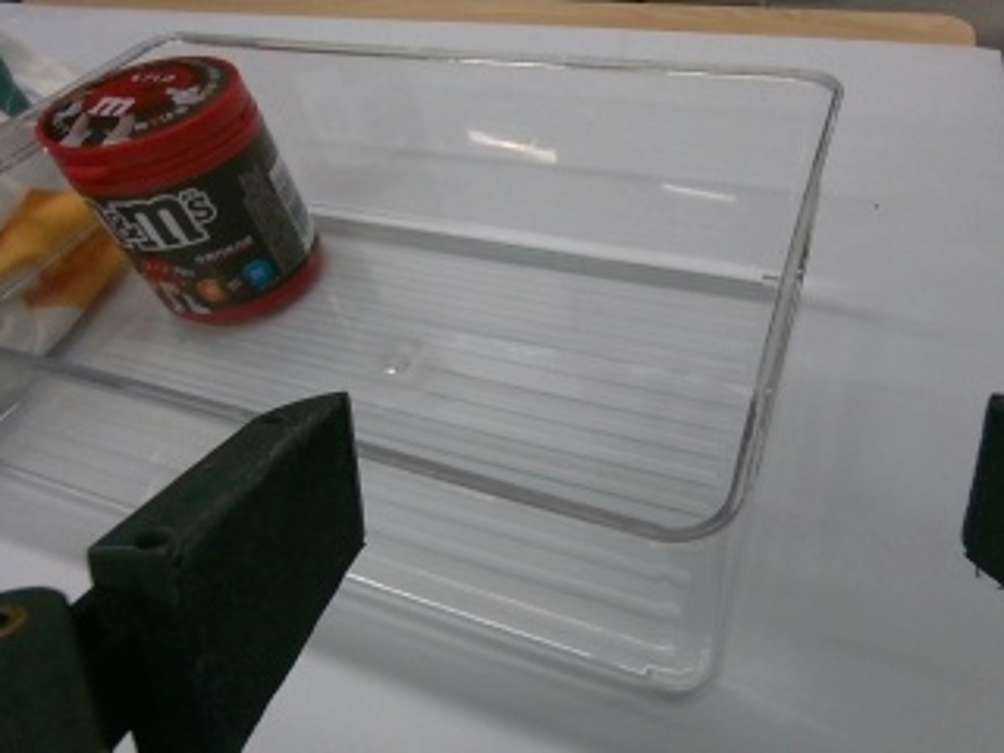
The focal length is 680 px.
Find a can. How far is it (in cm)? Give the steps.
Location: (180, 189)
Opposite edges: (112, 234), (274, 145)
Size in pixels = sqrt((274 - 112)**2 + (234 - 145)**2) = 185 px
Actual size ~ 6.0 cm
Depth = focal length * actual size / size in pixels = 680 * 6.0 / 185 = 22.1 cm
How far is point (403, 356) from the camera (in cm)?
24.2
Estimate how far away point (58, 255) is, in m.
0.256
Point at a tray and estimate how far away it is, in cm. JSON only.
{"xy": [785, 283], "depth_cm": 24.6}
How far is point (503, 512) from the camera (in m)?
0.196
